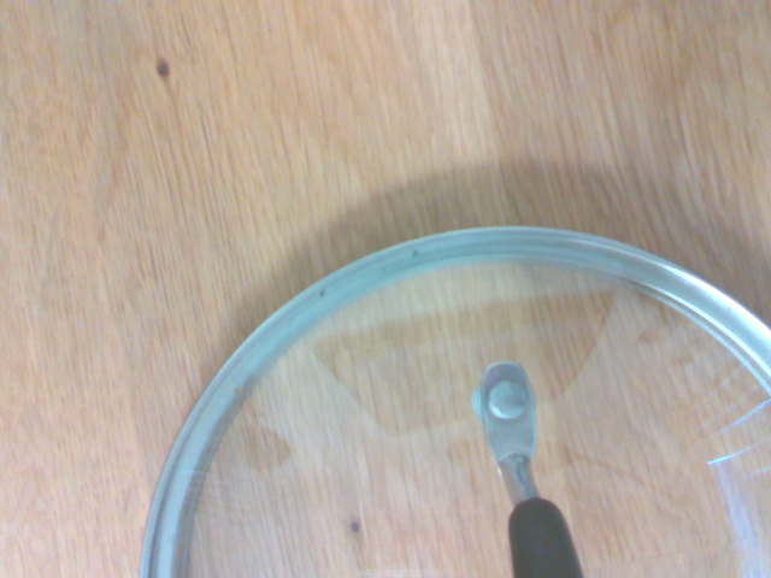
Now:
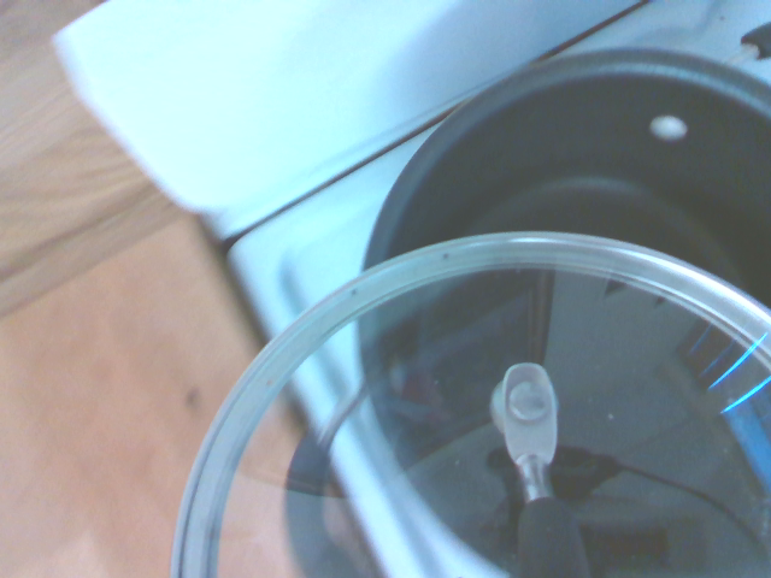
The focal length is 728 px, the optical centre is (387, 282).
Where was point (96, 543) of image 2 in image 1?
out of view
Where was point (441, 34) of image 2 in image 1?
out of view
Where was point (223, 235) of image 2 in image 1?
out of view
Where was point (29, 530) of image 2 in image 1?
out of view
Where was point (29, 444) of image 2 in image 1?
out of view
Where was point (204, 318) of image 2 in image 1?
out of view
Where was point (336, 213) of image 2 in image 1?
out of view
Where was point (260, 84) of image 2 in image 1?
out of view
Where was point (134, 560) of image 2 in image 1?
out of view
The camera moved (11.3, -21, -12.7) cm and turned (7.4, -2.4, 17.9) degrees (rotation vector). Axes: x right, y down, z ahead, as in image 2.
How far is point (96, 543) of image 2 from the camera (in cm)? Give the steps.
Match in image 1: out of view, so can't triangulate
Depth ≈ 31.4 cm
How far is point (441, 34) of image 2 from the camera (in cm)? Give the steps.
Match in image 1: out of view, so can't triangulate
Depth ≈ 29.1 cm
